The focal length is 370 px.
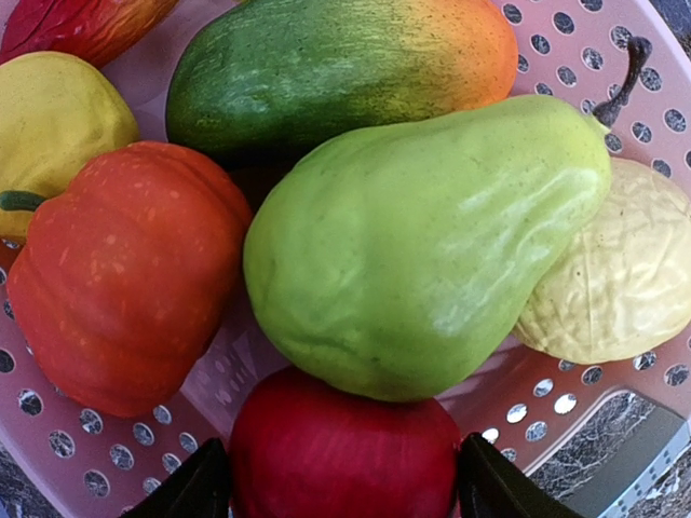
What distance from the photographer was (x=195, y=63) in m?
0.09

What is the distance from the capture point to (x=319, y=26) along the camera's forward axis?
82 millimetres

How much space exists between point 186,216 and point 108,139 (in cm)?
5.2

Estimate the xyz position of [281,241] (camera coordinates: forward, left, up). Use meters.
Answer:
(0.073, 0.011, 0.004)

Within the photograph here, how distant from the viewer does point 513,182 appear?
2.41 inches

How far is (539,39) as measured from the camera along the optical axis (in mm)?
97

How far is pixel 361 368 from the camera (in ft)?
0.24

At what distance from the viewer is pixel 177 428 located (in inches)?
4.97

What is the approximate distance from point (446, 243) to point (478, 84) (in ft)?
0.20

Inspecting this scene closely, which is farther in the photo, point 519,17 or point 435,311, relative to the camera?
point 519,17

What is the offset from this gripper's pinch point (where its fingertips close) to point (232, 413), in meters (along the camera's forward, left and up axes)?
(0.052, 0.046, -0.011)

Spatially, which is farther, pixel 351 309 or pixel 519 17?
pixel 519 17

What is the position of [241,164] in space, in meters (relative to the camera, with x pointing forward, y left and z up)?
(0.103, 0.028, 0.028)

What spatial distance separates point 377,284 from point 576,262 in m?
0.05

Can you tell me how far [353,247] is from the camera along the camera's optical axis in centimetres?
6.7

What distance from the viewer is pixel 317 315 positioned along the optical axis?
0.07 metres

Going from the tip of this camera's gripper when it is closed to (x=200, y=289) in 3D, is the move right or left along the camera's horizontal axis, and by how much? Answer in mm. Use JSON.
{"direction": "left", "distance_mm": 32}

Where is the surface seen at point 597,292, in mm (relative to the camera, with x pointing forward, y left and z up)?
(78, -66, -8)

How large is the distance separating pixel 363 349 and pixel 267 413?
0.03 meters

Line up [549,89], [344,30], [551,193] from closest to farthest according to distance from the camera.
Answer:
[551,193] → [344,30] → [549,89]

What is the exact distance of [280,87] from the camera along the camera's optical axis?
0.09m

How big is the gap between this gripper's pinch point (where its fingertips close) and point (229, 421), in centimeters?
7.2

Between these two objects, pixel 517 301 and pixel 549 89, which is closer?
pixel 517 301

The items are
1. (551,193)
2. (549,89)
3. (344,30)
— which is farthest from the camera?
(549,89)

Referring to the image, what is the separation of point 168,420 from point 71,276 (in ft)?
0.28

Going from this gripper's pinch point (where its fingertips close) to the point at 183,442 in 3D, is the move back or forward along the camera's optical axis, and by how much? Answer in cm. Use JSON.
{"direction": "forward", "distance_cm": 3.0}

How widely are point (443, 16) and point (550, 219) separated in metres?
0.07
